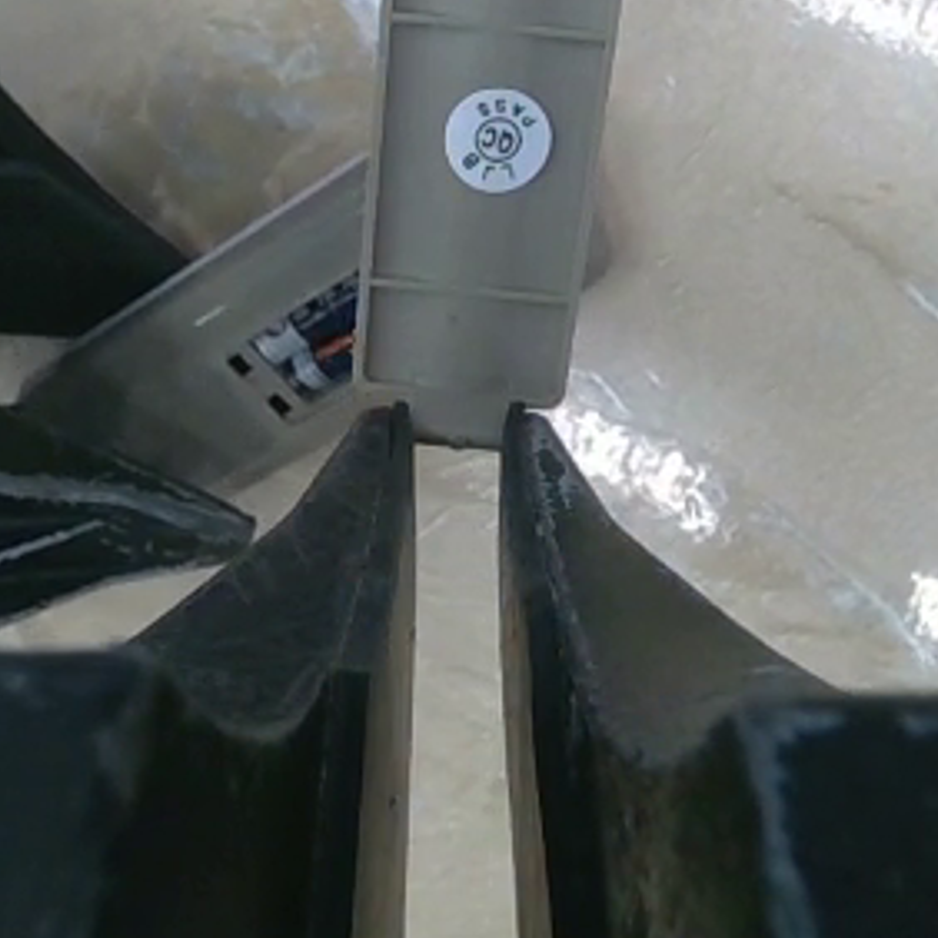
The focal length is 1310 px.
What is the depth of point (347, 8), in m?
0.29
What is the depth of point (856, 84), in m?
0.27
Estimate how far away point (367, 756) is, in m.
0.08
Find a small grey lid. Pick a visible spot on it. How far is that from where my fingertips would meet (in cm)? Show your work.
Where the fingertips would meet: at (459, 441), depth ≈ 14.9 cm
Small grey lid: at (500, 14), depth ≈ 13.0 cm
Forward = object depth − fingertip depth = 13.0 − 14.9 = -1.9 cm
Right of the fingertips ≈ 0.4 cm
Down from the fingertips ≈ -4.5 cm
Straight-line distance = √(forward² + right² + down²) = √((-1.9)² + 0.4² + (-4.5)²) = 4.9 cm
